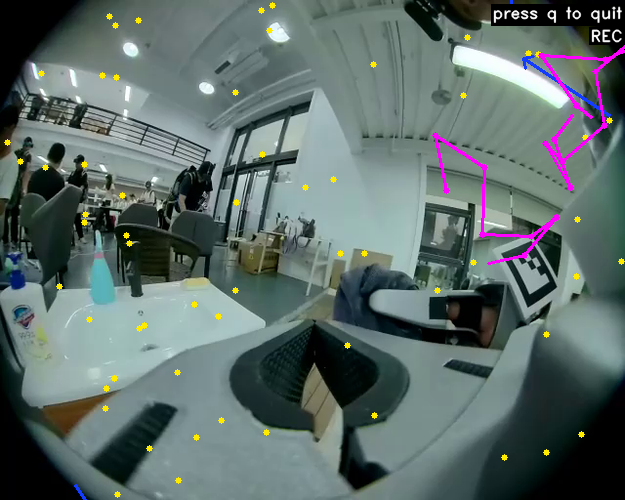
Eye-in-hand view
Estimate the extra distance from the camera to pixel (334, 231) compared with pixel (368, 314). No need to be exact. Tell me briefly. 2.3 m more distance.
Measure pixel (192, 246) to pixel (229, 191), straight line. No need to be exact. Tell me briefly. roughly 4.6 m
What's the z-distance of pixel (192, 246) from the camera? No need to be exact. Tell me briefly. The depth is 0.7 m.
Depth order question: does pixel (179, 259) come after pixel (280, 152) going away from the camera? no
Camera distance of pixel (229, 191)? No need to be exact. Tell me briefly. It's roughly 4.3 m from the lens.
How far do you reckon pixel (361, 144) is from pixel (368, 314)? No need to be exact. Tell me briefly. Straight line: 2.8 m.
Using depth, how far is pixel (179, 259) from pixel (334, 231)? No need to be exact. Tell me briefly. Close to 2.3 m.
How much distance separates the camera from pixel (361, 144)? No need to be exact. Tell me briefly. Looks like 2.1 m.
